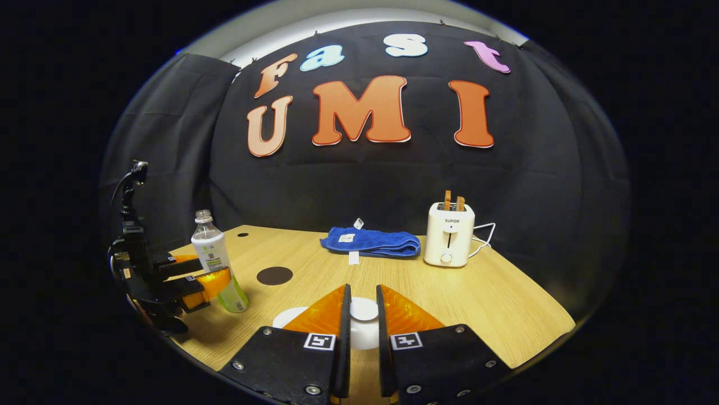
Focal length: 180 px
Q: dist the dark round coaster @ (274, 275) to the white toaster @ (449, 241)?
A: Taking depth into account, the dark round coaster @ (274, 275) and the white toaster @ (449, 241) are 42.9 centimeters apart.
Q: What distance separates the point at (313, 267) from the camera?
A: The camera sees the point at (313, 267) at a depth of 43.1 centimeters.
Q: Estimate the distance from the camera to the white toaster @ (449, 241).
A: The white toaster @ (449, 241) sits 37.6 centimeters from the camera.
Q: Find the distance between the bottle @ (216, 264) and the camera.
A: The photo places the bottle @ (216, 264) at a depth of 18.0 centimeters.
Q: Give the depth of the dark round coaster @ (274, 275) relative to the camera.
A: Measured from the camera, the dark round coaster @ (274, 275) is 37.2 centimeters away.
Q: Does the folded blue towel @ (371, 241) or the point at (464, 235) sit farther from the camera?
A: Of the folded blue towel @ (371, 241) and the point at (464, 235), the one sitting further away is the folded blue towel @ (371, 241).
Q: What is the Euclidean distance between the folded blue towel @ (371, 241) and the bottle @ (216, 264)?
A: Between the folded blue towel @ (371, 241) and the bottle @ (216, 264), the distance is 43.6 centimeters.
